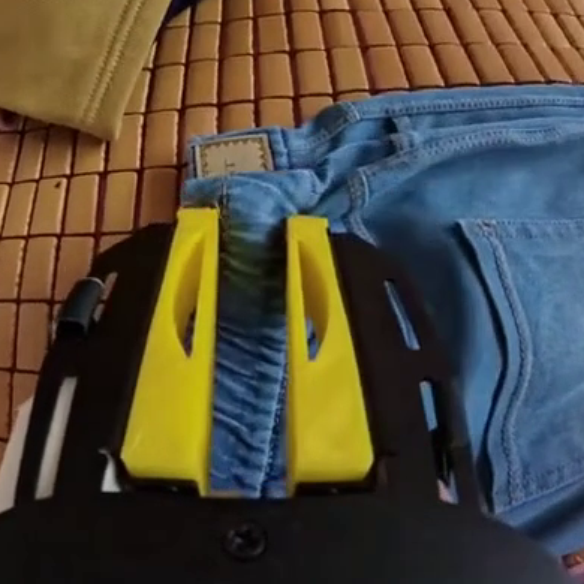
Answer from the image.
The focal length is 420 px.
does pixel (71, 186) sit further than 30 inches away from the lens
no

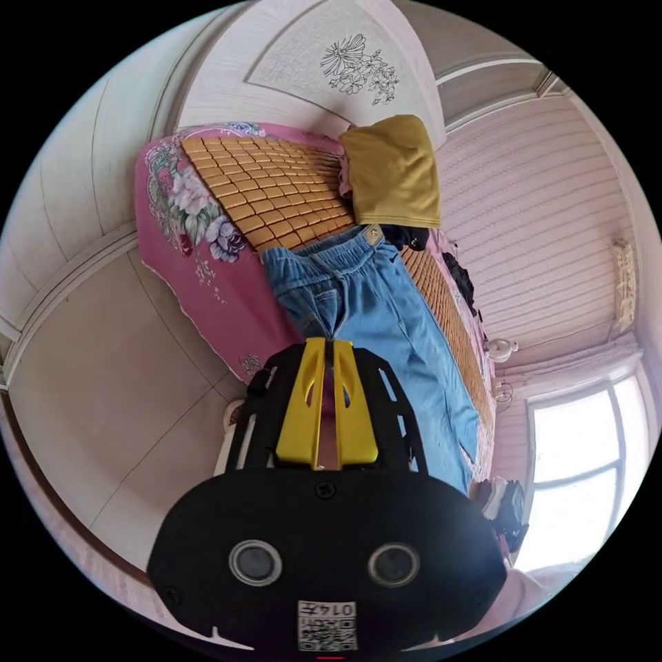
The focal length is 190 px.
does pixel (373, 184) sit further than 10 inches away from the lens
yes

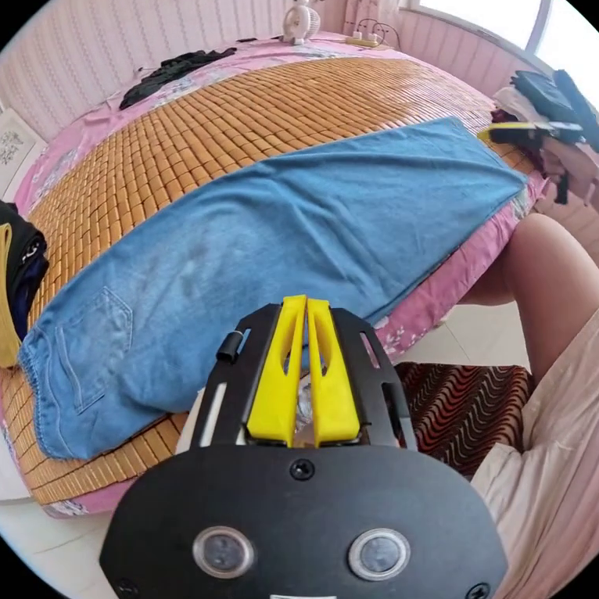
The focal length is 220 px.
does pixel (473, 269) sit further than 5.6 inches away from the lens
yes

